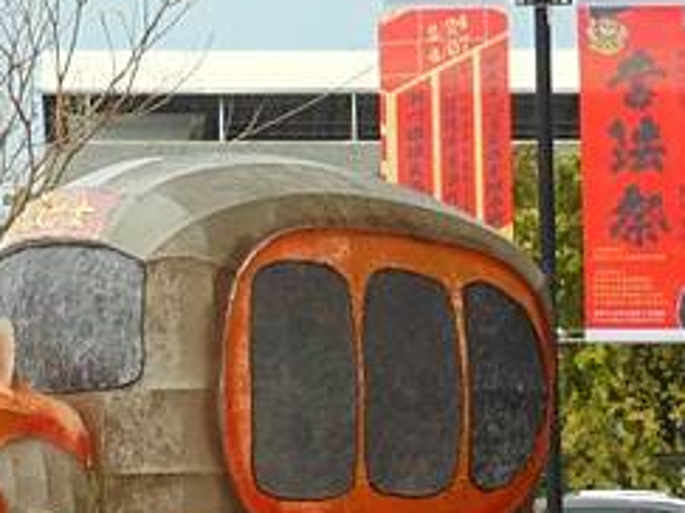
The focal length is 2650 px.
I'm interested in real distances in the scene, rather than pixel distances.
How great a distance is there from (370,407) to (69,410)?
1.01 m

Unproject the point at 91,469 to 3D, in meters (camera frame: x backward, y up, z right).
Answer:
(-8.36, -0.67, -0.79)

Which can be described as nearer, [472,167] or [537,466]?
[537,466]

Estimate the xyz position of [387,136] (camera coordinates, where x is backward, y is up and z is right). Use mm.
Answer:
(-18238, 822, 310)

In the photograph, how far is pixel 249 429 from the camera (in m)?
8.44

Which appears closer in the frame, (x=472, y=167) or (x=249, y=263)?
(x=249, y=263)

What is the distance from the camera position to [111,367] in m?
8.46

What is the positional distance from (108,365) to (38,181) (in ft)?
44.8

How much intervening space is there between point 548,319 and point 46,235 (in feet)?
6.22

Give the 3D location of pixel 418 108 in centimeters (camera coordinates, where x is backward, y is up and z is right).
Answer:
(-1795, 100, 51)

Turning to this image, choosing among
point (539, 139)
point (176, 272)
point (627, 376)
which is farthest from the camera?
point (627, 376)

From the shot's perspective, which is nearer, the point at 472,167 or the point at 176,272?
the point at 176,272

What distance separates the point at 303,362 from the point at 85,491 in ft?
2.77

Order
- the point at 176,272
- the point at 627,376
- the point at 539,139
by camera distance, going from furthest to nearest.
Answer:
the point at 627,376 > the point at 539,139 > the point at 176,272

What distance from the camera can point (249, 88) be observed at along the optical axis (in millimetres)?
50515

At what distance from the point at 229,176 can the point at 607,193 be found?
29.0ft

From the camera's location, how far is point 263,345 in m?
8.55

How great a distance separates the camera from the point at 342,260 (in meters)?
8.77

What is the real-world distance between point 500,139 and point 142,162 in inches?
362

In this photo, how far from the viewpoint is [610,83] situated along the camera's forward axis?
1727cm

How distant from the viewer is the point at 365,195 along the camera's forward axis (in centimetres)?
899

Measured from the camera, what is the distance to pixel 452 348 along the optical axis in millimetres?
8996

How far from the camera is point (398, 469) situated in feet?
28.7
